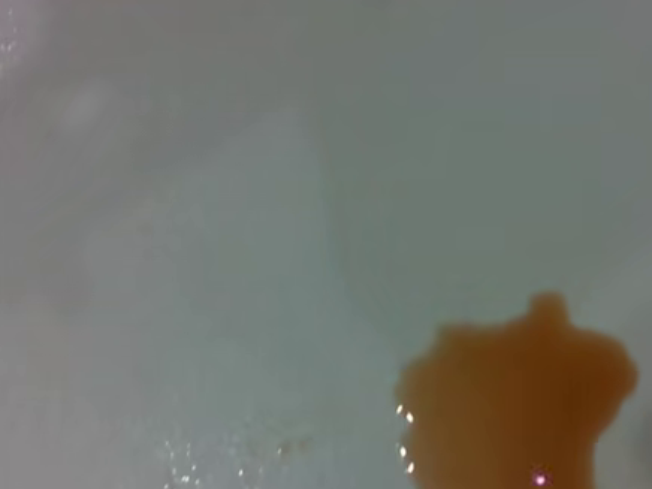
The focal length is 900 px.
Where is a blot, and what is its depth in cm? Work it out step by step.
Location: (507, 406)
Endpoints: (401, 377), (594, 448)
Size in the image = √((594 - 401)² + (448 - 377)²) = 206 px
Physical size ≈ 4.7 cm
Depth = focal length × physical size / size in the image = 900 × 4.7 / 206 = 20.5 cm
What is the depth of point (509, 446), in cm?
20.6
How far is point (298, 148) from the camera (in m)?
0.214
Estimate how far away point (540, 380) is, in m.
0.208
